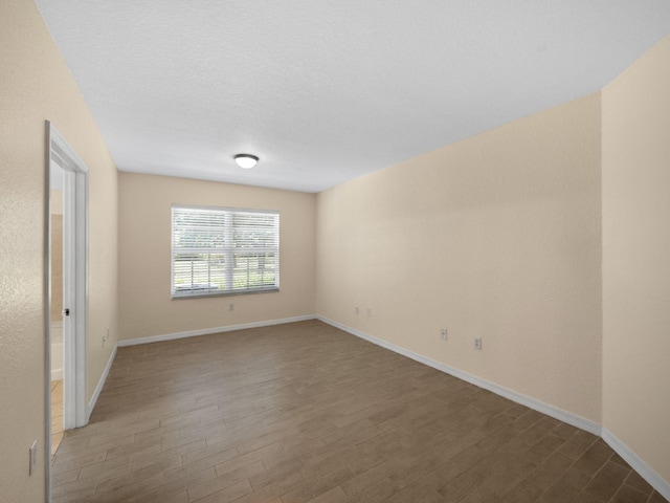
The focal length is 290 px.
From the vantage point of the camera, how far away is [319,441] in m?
2.04

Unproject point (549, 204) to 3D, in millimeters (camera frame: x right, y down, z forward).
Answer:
(1773, -386, 2383)

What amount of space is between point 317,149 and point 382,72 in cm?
152

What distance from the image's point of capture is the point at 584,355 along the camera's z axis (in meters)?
2.16

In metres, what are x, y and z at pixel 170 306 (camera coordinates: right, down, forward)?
(-2.53, 0.84, 4.42)

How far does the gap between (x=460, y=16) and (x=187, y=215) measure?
4393mm

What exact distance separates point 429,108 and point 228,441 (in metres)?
2.97

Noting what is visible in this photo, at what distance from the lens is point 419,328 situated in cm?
356

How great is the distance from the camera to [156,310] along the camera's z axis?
4324 mm

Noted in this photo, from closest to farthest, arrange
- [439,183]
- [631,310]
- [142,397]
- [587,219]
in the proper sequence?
[631,310] < [587,219] < [142,397] < [439,183]

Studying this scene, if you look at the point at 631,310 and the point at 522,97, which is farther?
the point at 522,97

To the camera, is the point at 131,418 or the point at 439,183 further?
the point at 439,183

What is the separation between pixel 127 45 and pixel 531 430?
3.68 m

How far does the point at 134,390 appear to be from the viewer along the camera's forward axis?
2.78 meters

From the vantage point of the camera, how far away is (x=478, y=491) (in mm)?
1616

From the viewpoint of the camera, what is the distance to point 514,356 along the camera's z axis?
2598mm

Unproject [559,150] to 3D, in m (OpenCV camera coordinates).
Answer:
(1.82, -0.82, 2.33)

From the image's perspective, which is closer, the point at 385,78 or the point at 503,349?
the point at 385,78

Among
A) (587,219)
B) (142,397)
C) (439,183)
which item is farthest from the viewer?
(439,183)

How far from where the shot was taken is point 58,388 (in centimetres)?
287

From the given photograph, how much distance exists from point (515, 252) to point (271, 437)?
2.54 metres

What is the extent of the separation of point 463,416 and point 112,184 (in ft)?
14.7

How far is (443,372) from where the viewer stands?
321cm
